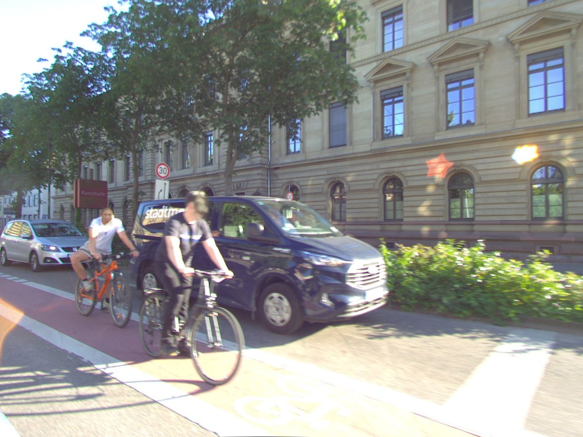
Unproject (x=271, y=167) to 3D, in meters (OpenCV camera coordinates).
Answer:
(-1.42, -3.49, 25.39)

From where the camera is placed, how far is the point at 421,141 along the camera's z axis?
19806mm

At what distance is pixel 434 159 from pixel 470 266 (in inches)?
560

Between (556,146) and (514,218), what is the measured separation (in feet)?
11.0

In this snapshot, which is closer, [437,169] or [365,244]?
[365,244]

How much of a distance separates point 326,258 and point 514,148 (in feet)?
53.2

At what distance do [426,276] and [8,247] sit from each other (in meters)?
13.7

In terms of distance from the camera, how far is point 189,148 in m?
29.6

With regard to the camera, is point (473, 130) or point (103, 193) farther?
point (473, 130)

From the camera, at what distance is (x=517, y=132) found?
1700 cm

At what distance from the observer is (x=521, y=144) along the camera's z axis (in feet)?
56.2

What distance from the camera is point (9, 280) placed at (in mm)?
9441

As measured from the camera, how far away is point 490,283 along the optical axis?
245 inches

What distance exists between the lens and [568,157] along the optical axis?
1618 cm

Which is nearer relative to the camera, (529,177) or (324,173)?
(529,177)

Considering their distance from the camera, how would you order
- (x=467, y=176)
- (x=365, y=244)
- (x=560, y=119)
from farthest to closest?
(x=467, y=176) > (x=560, y=119) > (x=365, y=244)

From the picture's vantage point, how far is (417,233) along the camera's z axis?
19.7m

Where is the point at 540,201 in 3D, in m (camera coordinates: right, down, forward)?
(11.18, -0.74, 17.28)

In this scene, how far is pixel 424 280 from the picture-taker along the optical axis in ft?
21.6

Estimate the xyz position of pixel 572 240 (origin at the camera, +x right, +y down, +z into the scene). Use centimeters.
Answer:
(1157, 90, 1590)

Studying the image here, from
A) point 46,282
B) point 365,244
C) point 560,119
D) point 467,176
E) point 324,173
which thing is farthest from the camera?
point 324,173

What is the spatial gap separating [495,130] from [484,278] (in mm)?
14273

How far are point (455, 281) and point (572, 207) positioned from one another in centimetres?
1343
